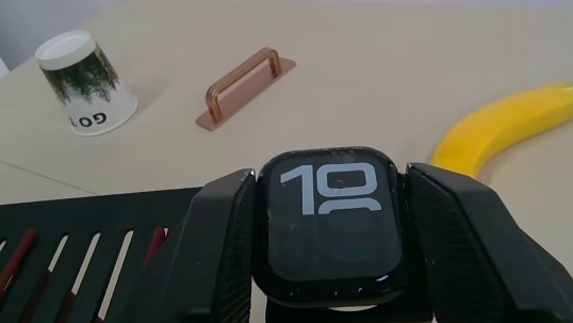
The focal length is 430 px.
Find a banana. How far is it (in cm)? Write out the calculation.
Position in the image: (512, 123)
Endpoints: (496, 100), (521, 141)
Apparent size = √((521 - 496)² + (141 - 100)²) = 48 px
Actual size ≈ 3.7 cm
Distance = focal length × actual size / apparent size = 430 × 3.7 / 48 = 33.1 cm
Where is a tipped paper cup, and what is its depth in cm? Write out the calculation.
Position in the image: (84, 81)
Endpoints: (61, 34), (113, 129)
Apparent size = √((113 - 61)² + (129 - 34)²) = 108 px
Actual size ≈ 11.4 cm
Distance = focal length × actual size / apparent size = 430 × 11.4 / 108 = 45.4 cm
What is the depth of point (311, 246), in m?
0.086
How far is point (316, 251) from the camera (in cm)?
8.5
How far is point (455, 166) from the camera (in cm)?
30.2
